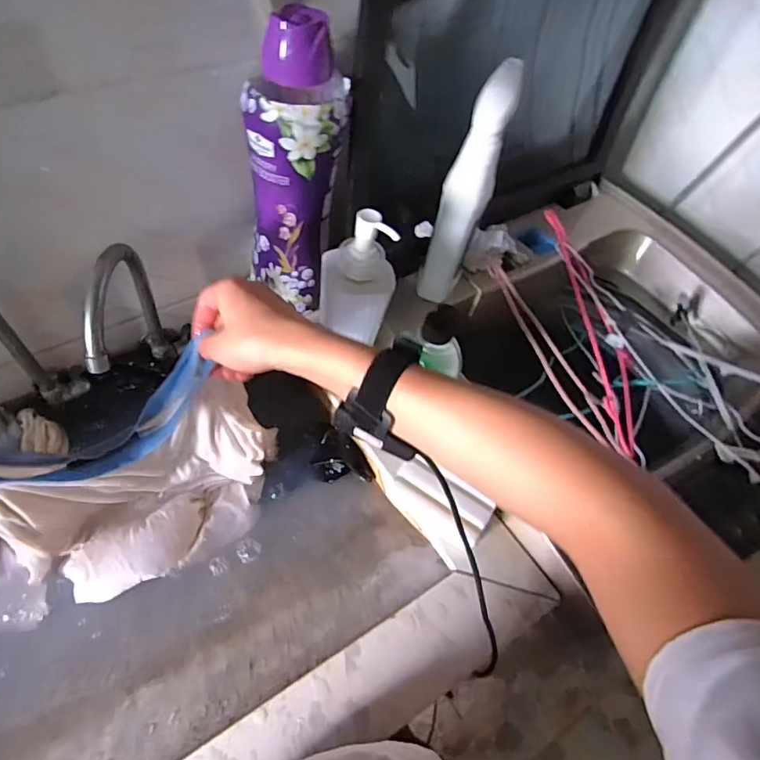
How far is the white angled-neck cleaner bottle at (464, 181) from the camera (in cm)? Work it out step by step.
Endpoints: (519, 58), (423, 299)
Actual span ~ 29.5 cm
Span in pixels = sqrt((519 - 423)**2 + (299 - 58)**2) = 259 px
Focal length ~ 500 px
Depth = focal length * actual span / span in pixels = 500 * 29.5 / 259 = 56.9 cm
